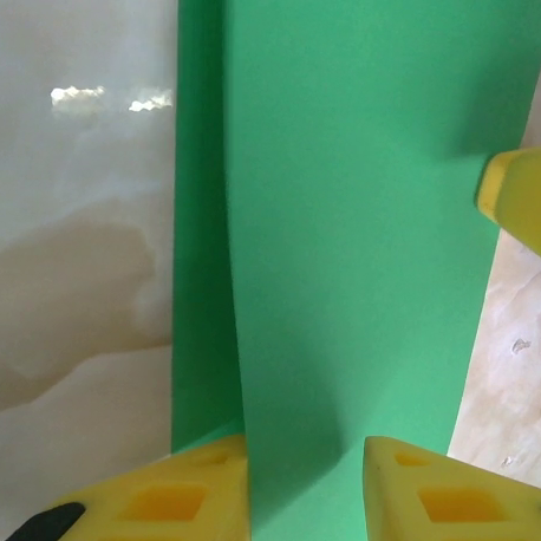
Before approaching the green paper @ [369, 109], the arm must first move 1.0 cm right and 6.4 cm up.
